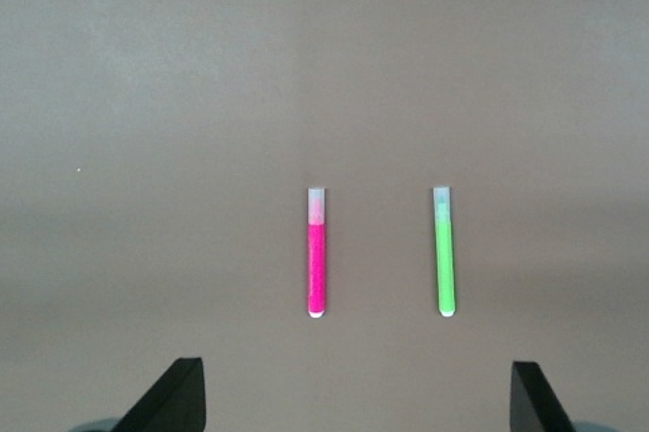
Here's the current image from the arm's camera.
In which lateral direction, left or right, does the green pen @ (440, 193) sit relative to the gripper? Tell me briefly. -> Easy: right.
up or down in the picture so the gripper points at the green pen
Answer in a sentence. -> That's a move up.
